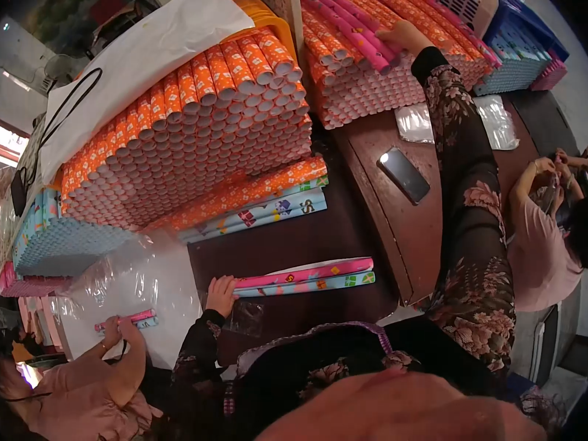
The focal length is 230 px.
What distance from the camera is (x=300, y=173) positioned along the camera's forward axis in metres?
0.583

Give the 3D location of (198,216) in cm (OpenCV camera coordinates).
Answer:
(-26.4, -1.2, 58.7)

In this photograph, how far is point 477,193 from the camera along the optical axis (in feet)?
0.616

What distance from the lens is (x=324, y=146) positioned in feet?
2.278

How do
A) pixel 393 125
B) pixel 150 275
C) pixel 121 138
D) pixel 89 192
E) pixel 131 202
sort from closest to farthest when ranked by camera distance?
pixel 121 138, pixel 89 192, pixel 131 202, pixel 393 125, pixel 150 275

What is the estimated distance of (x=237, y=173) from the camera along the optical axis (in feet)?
1.868

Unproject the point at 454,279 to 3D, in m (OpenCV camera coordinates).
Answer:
(0.164, 0.060, 0.181)

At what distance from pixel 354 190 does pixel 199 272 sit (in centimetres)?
55.7

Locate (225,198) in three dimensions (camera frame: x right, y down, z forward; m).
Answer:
(-0.181, -0.057, 0.580)

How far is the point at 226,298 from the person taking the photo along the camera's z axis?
604 mm

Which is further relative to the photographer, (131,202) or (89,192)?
(131,202)

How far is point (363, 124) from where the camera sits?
592 millimetres

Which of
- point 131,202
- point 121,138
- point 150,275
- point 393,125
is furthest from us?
point 150,275

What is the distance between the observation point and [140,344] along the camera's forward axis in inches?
23.07

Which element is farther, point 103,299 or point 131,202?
point 103,299

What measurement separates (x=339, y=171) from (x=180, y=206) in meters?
0.497

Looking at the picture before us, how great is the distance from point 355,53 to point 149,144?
16.73 inches

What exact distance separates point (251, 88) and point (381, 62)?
24.1cm

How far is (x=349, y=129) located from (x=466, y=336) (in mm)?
587

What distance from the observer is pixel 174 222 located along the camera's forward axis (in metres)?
0.587

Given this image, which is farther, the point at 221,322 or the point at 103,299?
the point at 103,299

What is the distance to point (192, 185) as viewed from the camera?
1.746ft

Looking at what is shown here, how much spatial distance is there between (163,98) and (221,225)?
41.1 centimetres
